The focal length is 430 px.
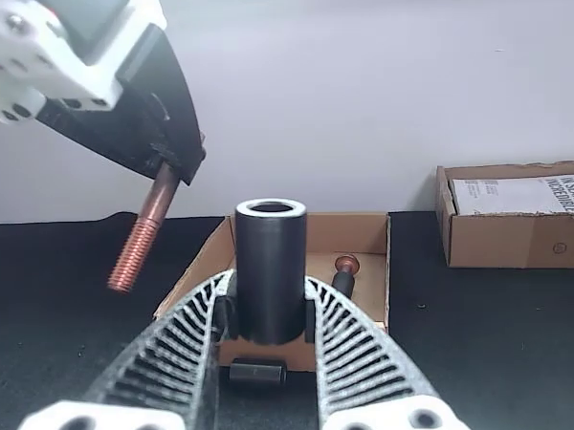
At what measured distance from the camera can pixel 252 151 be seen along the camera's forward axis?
0.497 meters

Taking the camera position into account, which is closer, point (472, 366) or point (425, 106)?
point (472, 366)

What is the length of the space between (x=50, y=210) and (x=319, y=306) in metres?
0.581

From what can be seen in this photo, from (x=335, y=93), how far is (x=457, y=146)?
0.139m

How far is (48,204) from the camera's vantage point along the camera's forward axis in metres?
0.588

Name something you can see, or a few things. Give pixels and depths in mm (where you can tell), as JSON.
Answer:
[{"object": "bolt", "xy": [142, 241]}, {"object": "loose black sleeve", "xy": [257, 375], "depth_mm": 285}]

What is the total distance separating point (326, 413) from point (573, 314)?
0.957ft

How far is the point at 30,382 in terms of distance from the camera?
0.334 meters

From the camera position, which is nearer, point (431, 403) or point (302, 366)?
point (431, 403)

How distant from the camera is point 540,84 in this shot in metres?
0.417

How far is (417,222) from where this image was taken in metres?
0.453

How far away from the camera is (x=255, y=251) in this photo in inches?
4.46

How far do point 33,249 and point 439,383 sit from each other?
1.681ft

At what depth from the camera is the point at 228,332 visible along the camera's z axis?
11.6cm

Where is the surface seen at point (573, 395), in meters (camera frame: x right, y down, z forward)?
(0.162, 0.102, 0.247)

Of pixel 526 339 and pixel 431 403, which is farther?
pixel 526 339

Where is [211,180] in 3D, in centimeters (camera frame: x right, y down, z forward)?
(-9.1, -4.2, 52.4)

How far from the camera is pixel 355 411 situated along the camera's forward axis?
0.079 metres
